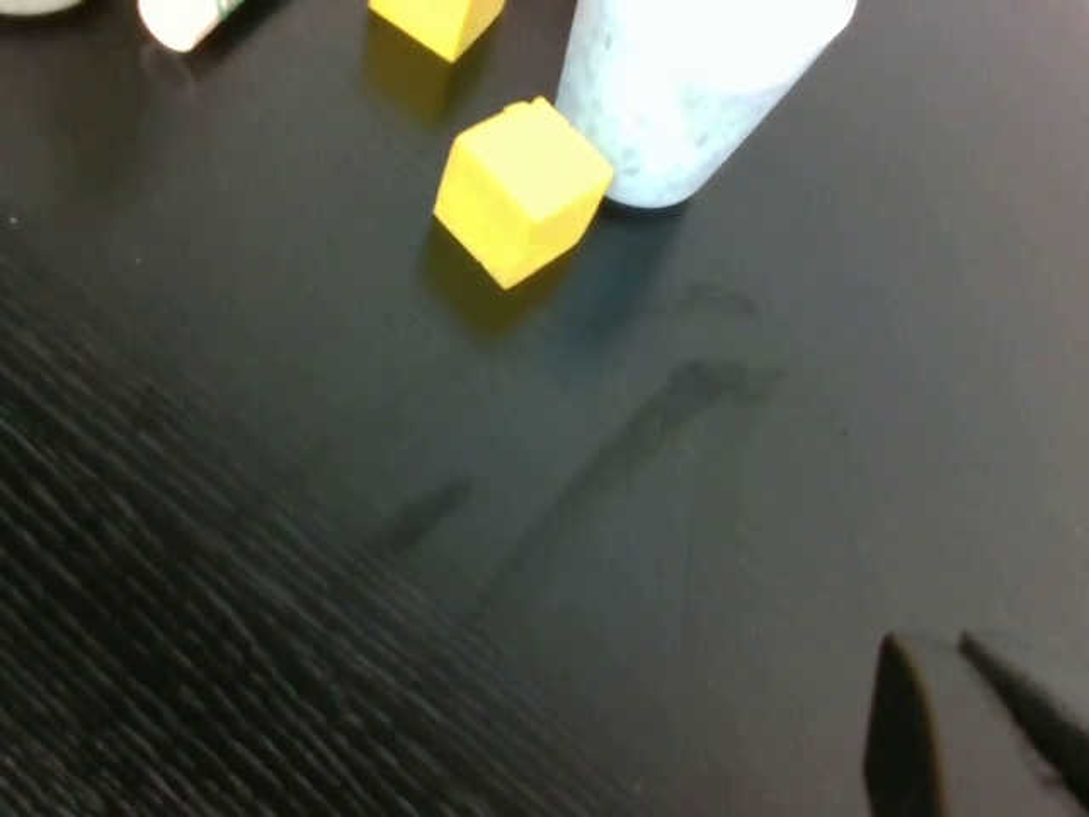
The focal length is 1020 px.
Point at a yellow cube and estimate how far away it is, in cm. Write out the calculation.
Location: (523, 186)
Edges: (462, 242), (577, 133)
Apparent span = sqrt((577 - 462)^2 + (242 - 133)^2) = 158 px
Real span: about 4.9 cm
Distance from the camera = focal length * real span / apparent span = 1020 * 4.9 / 158 = 31.6 cm
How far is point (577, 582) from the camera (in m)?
0.297
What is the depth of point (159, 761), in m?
0.245
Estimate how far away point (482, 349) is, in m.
0.322
